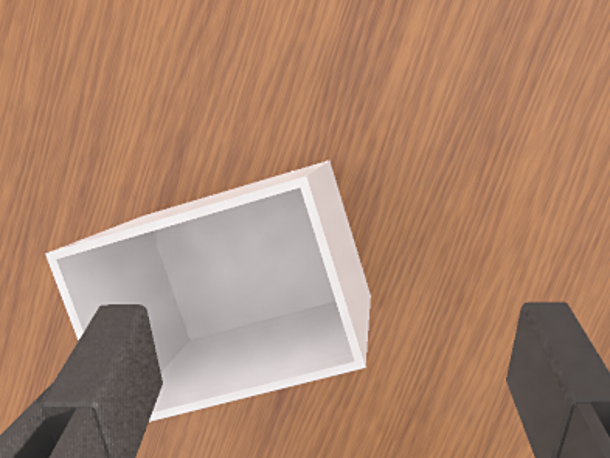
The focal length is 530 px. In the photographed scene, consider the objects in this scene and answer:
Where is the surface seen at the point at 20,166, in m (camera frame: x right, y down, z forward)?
(-0.141, -0.032, 0.272)

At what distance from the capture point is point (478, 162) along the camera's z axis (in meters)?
0.238

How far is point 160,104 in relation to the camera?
0.255 metres

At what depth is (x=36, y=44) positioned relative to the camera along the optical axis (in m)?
0.258

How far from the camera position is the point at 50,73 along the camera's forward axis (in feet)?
0.854

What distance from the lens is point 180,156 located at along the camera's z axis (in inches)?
10.19

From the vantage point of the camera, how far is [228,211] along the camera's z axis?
258mm

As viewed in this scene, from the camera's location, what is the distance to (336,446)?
0.911 ft

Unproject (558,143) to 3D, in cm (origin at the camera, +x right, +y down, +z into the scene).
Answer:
(11.6, -3.9, 23.1)

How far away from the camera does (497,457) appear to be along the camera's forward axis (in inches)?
10.47

